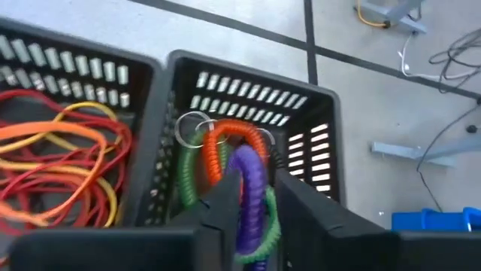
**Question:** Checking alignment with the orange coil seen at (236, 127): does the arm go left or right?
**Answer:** left

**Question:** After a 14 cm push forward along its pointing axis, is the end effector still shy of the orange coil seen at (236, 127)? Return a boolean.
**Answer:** False

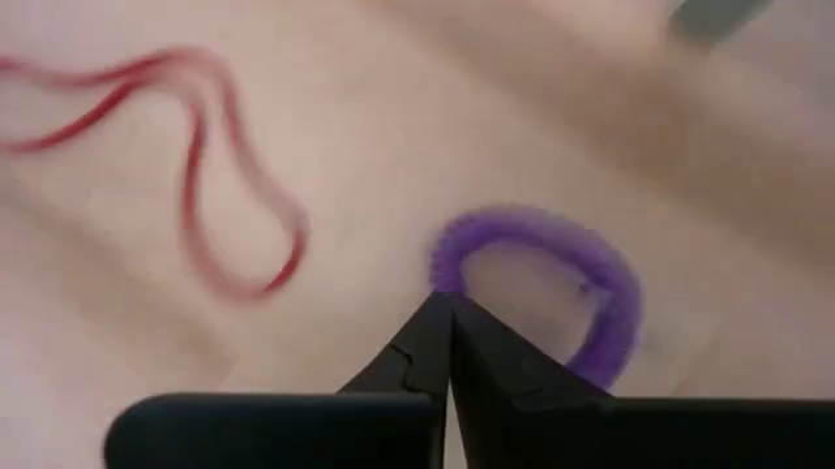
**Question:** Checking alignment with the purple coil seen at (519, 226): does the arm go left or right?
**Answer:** right

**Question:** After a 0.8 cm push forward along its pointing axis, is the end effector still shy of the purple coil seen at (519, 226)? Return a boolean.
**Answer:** True

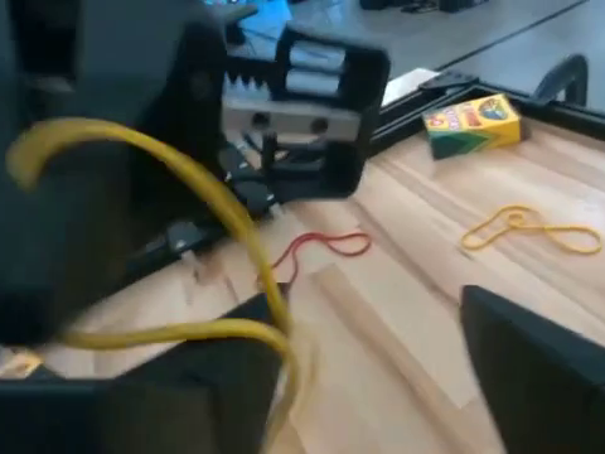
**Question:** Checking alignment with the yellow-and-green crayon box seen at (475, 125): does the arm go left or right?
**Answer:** right

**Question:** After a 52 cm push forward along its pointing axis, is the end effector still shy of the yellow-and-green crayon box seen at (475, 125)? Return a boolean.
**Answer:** False

